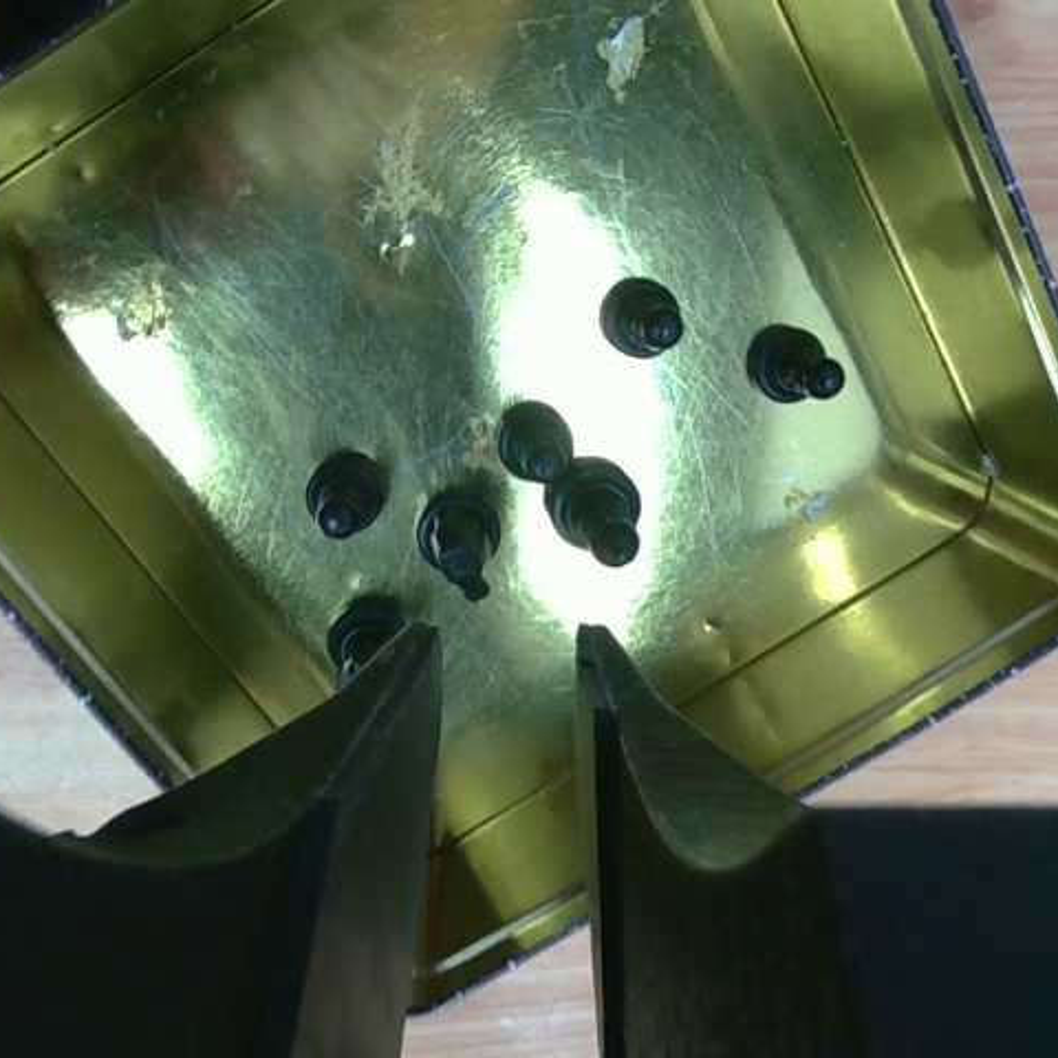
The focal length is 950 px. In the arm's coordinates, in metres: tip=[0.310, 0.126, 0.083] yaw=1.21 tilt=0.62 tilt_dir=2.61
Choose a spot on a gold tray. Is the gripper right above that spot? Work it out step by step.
Gold tray: at (252, 241)
Where the gripper would land: (492, 577)
Offset right in the picture ≈ -0.044 m
Offset up in the picture ≈ 0.063 m
Picture right, in the arm's axes = (cos(yaw), sin(yaw)) = (cos(1.21), sin(1.21)) = (0.353, 0.936)
Picture up, in the arm's axes = (-sin(yaw), cos(yaw)) = (-0.936, 0.353)
Move = offset right * picture right + offset up * picture up = -0.044 * (0.353, 0.936) + 0.063 * (-0.936, 0.353) = (-0.075, -0.019) m
New position = tip + move = (0.310, 0.126) + (-0.075, -0.019) = (0.235, 0.107) m
Length of the move = sqrt((-0.075)^2 + (-0.019)^2) = 0.077 m
Lined up (within 0.02 m)? 0.077 >= 0.02, so no
